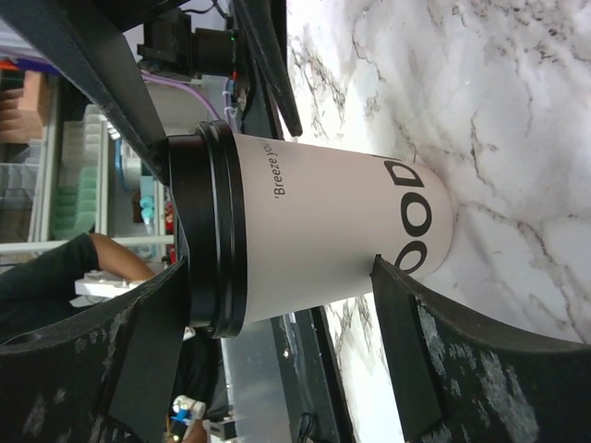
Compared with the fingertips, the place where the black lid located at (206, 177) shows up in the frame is higher.
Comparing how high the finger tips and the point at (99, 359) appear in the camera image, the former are higher.
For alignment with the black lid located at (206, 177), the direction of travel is left.
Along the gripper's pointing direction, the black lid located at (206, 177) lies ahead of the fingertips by 0.5 in.
